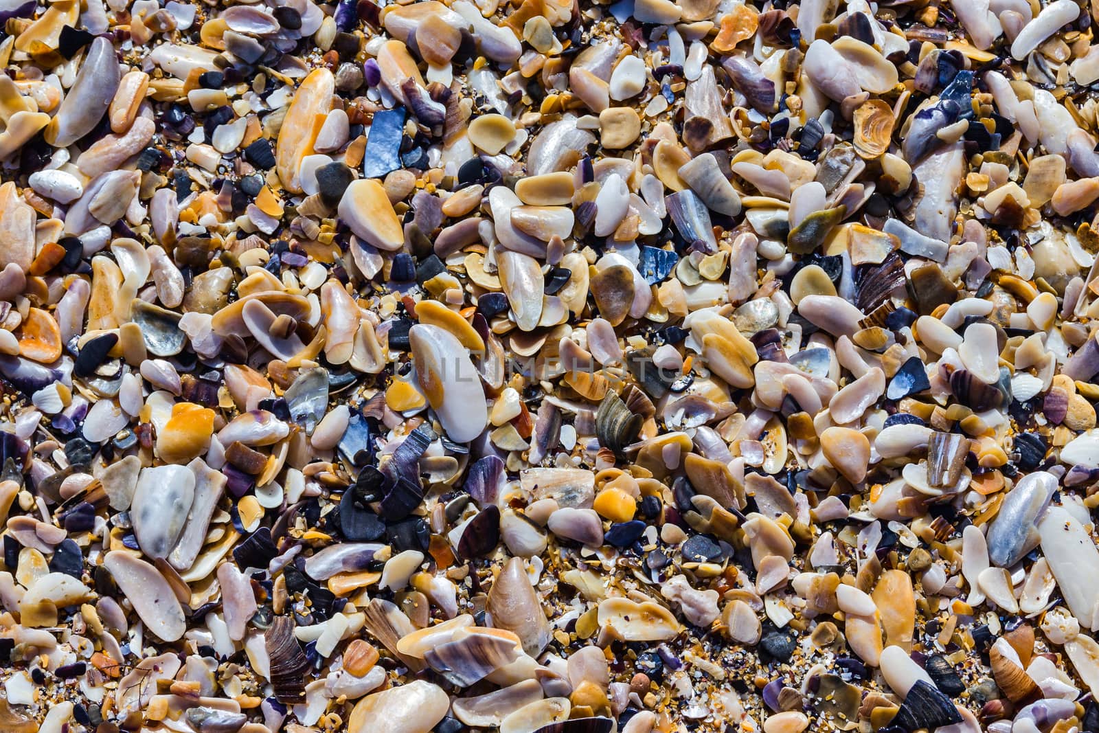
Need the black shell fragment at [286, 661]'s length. 2 centimetres.
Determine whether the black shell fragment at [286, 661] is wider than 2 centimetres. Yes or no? No.
